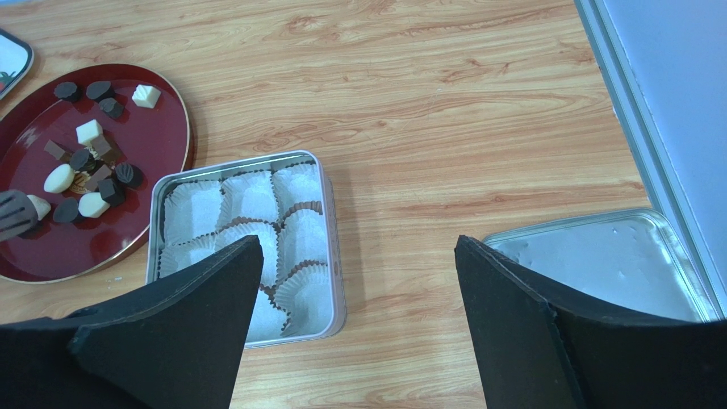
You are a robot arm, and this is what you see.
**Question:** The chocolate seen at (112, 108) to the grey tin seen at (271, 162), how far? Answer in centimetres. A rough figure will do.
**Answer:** 26

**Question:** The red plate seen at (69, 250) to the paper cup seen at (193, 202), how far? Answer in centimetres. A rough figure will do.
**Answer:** 18

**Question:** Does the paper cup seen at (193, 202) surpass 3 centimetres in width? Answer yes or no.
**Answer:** Yes

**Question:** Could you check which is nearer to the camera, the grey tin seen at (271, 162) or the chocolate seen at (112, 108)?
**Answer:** grey tin

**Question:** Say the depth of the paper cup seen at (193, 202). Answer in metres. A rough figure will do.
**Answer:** 0.40

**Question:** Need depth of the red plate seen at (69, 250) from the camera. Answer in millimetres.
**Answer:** 433

